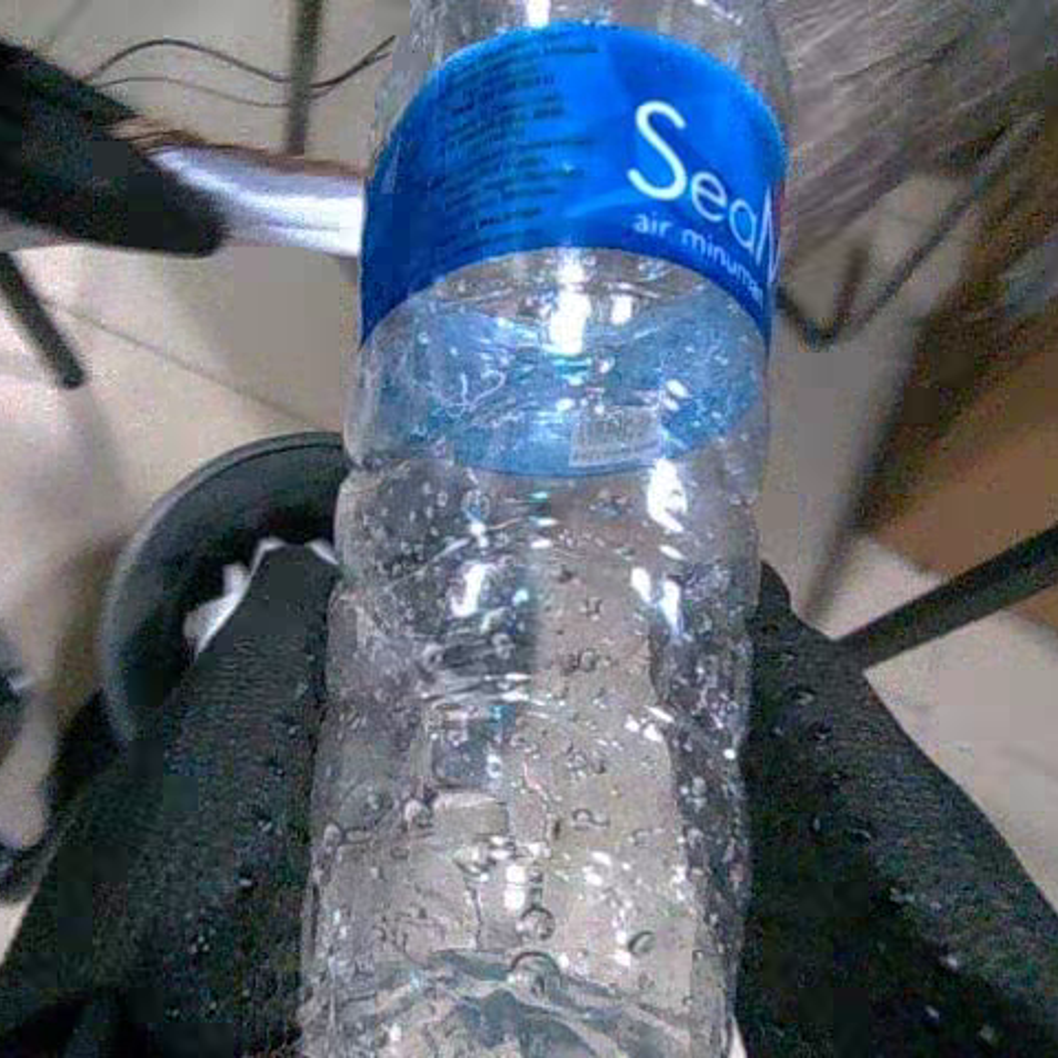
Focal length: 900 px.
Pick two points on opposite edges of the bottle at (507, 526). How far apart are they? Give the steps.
True size ≈ 3.9 cm
Edges: (337, 517), (758, 541)
Size in the image = √((758 − 337)² + (541 − 517)²) = 422 px
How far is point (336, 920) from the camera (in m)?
0.066
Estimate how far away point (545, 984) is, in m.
0.062
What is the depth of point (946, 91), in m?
0.423
